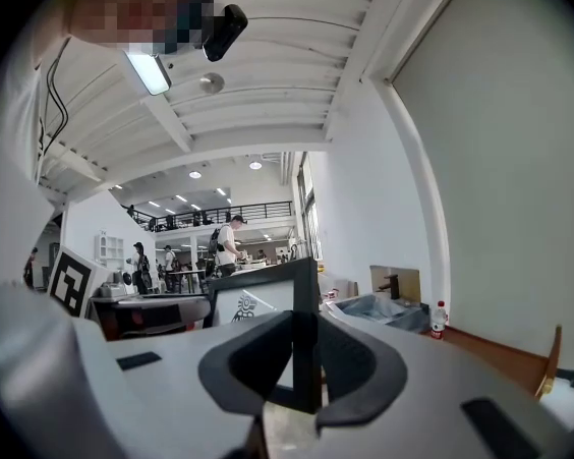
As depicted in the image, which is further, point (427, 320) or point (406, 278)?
point (406, 278)

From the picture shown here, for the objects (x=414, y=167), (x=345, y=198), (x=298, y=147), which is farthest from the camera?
(x=298, y=147)

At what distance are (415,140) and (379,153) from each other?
1.017ft

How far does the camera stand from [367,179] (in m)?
1.283

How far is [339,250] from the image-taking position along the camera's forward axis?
221.4 centimetres

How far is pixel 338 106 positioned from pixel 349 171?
0.785m

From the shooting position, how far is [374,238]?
1.279 metres

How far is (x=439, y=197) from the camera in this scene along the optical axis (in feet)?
2.353

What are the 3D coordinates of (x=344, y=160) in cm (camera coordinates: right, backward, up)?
(68.9, -172.2, 85.9)

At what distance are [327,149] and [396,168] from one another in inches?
58.24

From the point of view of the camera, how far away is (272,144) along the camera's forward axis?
6.425 feet

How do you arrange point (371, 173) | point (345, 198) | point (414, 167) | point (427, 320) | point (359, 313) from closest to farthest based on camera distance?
point (427, 320) → point (414, 167) → point (359, 313) → point (371, 173) → point (345, 198)

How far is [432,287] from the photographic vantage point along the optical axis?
638mm

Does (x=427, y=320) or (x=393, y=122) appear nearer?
(x=427, y=320)

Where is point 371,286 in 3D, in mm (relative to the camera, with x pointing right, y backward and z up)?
(844, -1340, -573)

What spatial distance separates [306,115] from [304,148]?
1.493 ft

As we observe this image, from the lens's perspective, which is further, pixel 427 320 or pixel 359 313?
pixel 359 313

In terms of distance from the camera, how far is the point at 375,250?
4.174 ft

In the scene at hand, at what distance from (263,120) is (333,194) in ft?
4.760

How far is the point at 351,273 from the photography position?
71.49 inches

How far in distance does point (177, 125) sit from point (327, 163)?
2.187 meters

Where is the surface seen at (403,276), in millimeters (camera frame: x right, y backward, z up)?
(816, -876, -328)

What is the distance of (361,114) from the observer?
1.180 metres
